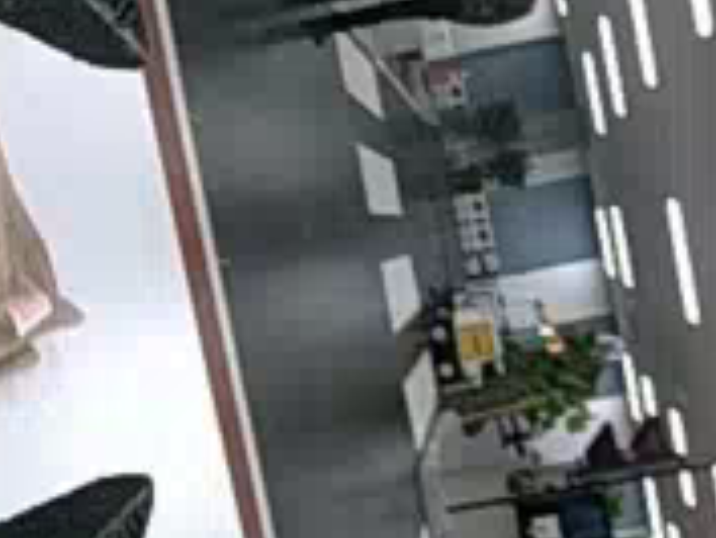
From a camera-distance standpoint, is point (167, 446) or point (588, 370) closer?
point (167, 446)

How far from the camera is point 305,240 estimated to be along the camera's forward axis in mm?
4594

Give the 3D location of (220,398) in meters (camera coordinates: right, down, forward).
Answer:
(-0.441, 0.429, 3.008)

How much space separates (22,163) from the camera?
0.439m

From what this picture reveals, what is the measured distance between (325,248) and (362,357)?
774mm

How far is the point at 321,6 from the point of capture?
6.251 meters

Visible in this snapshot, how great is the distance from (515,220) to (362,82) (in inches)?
93.56

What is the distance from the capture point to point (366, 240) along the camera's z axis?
6.421m

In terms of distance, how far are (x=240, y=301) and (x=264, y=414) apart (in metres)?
0.440

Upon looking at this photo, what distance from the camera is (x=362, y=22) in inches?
236.21

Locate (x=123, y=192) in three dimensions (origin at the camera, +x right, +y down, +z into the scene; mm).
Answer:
(-134, -45, 538)

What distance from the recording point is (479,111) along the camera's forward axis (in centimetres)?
905.0

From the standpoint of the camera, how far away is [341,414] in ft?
15.232

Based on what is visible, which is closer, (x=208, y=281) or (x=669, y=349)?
(x=208, y=281)

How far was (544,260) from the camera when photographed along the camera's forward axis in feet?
29.497

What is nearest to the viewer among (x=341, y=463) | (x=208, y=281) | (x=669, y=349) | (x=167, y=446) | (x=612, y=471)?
(x=167, y=446)

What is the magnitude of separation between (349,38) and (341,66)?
2.450 ft

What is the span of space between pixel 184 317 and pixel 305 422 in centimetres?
342.5

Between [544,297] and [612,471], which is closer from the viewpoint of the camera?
[612,471]

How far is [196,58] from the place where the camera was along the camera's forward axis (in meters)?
3.453

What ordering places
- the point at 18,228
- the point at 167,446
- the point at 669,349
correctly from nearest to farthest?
the point at 18,228, the point at 167,446, the point at 669,349

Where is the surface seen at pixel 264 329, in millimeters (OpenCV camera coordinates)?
(-358, 245, 3638)

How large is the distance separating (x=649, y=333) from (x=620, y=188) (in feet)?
4.914
